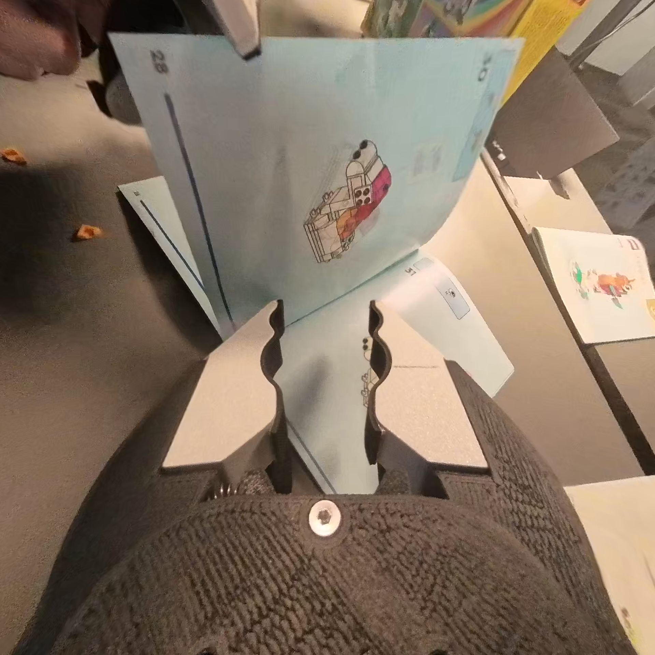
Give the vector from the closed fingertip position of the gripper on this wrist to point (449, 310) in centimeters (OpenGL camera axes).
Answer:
(9.4, -0.1, -5.7)

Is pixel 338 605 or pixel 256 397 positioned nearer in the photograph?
pixel 338 605

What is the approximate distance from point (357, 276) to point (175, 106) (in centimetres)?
12.7

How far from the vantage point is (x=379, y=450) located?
7.3 centimetres

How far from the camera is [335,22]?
1.013 ft

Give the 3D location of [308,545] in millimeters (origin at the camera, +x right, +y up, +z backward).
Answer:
(-3, -37, -47)

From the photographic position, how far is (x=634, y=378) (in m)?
0.26

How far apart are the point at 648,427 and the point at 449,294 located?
0.22m

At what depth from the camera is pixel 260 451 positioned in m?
0.07

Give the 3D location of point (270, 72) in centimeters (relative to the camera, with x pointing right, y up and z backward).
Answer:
(-1.7, 7.5, -8.1)

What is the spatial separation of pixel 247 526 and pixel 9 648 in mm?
134

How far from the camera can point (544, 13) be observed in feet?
0.59

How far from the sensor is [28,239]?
14.2 cm

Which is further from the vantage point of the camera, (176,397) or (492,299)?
(492,299)

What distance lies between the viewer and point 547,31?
19.0 centimetres

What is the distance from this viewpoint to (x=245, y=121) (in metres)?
0.08

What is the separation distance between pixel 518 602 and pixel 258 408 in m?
0.06

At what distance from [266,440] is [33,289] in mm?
153

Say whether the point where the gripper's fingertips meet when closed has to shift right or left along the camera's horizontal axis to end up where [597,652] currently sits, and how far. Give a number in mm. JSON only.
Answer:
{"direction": "right", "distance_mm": 38}

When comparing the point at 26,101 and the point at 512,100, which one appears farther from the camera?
the point at 512,100

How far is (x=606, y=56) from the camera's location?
3.08 m

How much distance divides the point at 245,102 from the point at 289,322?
0.351ft

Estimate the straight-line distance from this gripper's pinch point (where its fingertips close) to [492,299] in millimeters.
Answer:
167

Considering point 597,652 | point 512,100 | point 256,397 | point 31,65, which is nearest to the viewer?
point 597,652

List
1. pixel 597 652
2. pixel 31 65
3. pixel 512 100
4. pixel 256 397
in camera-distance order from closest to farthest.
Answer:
pixel 597 652 < pixel 256 397 < pixel 31 65 < pixel 512 100

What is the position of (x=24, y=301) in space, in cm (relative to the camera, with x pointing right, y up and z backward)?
(-14.6, 1.2, -13.3)

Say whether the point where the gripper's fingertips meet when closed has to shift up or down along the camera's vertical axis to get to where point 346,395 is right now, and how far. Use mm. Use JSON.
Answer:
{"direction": "down", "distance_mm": 55}
